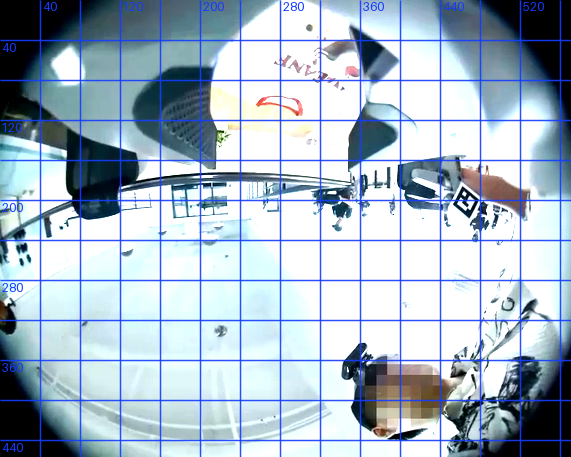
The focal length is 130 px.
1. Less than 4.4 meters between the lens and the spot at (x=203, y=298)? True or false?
True.
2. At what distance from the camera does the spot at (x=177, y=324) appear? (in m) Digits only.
1.64
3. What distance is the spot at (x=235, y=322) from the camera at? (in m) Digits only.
1.89
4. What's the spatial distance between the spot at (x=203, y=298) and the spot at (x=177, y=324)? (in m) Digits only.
0.73
